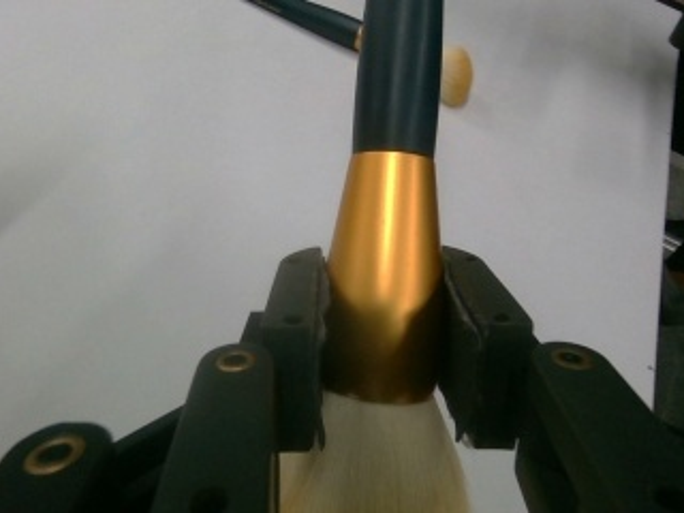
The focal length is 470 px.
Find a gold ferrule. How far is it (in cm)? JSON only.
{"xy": [385, 268], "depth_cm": 7.4}
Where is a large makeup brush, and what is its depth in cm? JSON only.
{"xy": [385, 467], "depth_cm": 6.9}
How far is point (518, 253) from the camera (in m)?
0.238
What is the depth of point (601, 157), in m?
0.299
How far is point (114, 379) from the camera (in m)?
0.163
